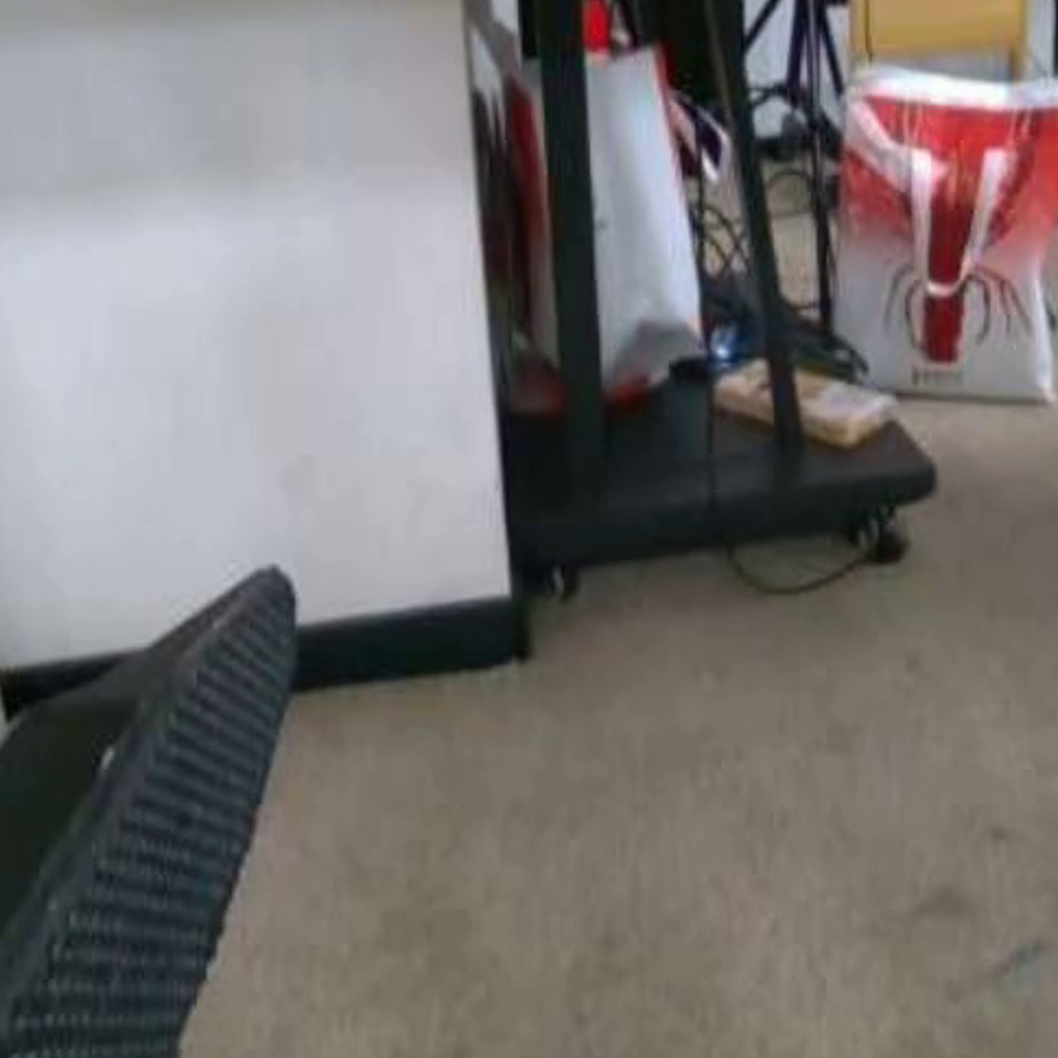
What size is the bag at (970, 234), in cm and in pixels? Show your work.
True span ≈ 26.0 cm
Endpoints: (841, 226), (1052, 240)
Span in the image = √((1052 - 841)² + (240 - 226)²) = 211 px
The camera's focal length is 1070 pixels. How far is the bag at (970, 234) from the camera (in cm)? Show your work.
Depth = focal length × true span / span in the image = 1070 × 26.0 / 211 = 131.8 cm
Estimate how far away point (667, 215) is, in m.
1.126
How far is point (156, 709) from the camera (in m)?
0.091
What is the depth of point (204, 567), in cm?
90.6
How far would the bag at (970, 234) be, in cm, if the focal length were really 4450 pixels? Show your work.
Depth = focal length × true span / span in the image = 4450 × 26.0 / 211 = 548.3 cm
